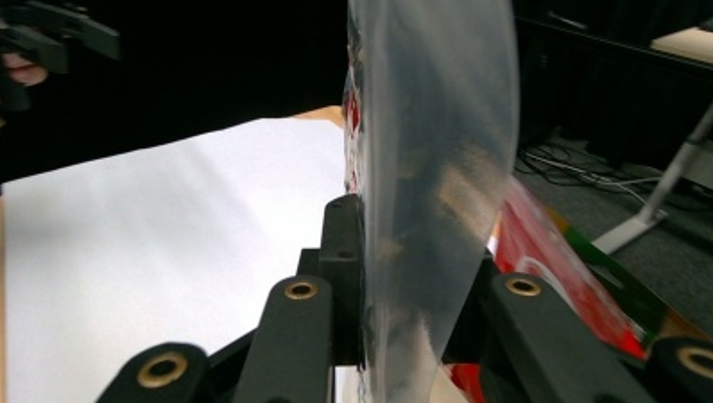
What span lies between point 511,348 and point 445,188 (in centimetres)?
2.8

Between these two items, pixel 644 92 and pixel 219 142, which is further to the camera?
pixel 644 92

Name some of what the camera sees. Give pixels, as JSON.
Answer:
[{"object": "clear film", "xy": [432, 163]}]

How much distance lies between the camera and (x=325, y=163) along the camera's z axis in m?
0.617

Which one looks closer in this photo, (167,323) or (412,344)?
(412,344)

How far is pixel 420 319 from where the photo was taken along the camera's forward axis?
0.251 ft

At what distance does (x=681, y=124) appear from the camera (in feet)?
5.398

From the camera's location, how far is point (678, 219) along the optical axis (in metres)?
1.609

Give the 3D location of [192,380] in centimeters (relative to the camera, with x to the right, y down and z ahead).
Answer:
(-2.3, 2.6, 5.5)

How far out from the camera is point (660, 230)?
155.3 centimetres

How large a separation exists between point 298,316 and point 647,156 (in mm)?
2224

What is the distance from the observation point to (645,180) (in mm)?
1783

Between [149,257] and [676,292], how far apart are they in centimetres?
159.1

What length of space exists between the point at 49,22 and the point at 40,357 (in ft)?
0.998

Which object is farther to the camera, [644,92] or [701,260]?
[644,92]

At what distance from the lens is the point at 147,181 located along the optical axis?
559 millimetres

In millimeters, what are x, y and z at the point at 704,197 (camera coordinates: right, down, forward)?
(1531, -17, 1709)

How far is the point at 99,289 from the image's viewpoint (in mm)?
411
